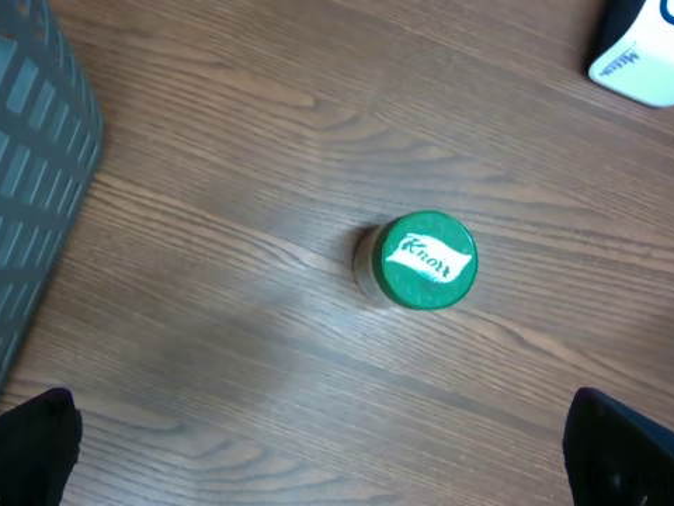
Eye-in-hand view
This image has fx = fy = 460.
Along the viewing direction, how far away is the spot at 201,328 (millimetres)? 354 millimetres
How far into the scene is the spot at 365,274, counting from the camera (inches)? 13 inches
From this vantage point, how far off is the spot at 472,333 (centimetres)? 39 centimetres
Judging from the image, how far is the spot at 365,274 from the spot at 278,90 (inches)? 7 inches
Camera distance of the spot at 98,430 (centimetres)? 34 centimetres
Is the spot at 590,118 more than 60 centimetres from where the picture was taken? no
